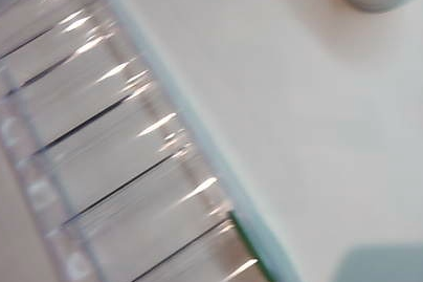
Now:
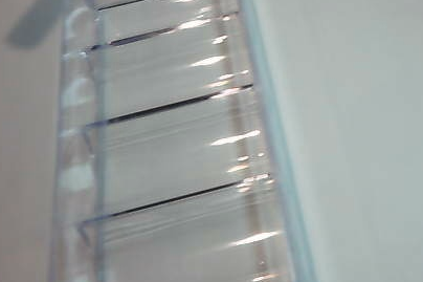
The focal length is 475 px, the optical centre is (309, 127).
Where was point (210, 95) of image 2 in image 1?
[123, 99]
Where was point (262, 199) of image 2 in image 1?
[193, 163]
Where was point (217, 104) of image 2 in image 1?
[131, 104]
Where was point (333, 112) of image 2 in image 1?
[222, 81]
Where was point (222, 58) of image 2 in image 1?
[120, 67]
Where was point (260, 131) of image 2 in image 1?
[173, 113]
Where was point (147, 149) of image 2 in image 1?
[89, 156]
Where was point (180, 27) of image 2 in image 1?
[77, 52]
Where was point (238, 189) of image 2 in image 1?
[171, 160]
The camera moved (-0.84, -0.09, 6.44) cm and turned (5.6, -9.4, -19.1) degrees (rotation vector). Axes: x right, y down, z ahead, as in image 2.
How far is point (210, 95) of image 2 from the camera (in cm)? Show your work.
Same point in image 1: (123, 99)
Lens distortion: small
With the camera's turn undone = (123, 99) rotated by (-5.6, 9.4, 19.1) degrees = (218, 101)
Parallax in x = 218 − 210 = 8 px, too small to triangulate
Depth by eye ≈ 20.5 cm
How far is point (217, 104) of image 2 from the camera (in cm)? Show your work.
Same point in image 1: (131, 104)
Lens distortion: small
With the camera's turn undone = (131, 104) rotated by (-5.6, 9.4, 19.1) degrees = (224, 108)
Parallax in x = 224 − 217 = 7 px, too small to triangulate
Depth by eye ≈ 20.4 cm
